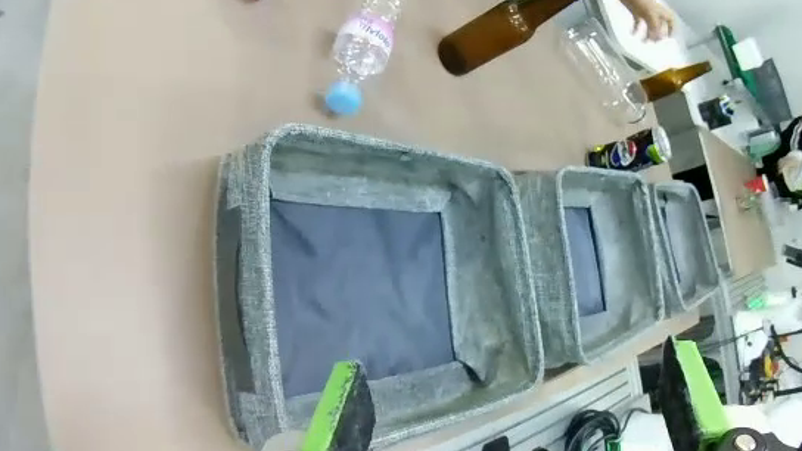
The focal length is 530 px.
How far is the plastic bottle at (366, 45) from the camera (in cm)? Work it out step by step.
Actual span ≈ 5.3 cm
Endpoints: (337, 36), (389, 53)
Span in the image = √((389 − 337)² + (53 − 36)²) = 55 px
Depth = focal length × actual span / span in the image = 530 × 5.3 / 55 = 51.1 cm
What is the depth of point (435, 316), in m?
0.519
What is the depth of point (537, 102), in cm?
78.7
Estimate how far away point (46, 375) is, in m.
0.274
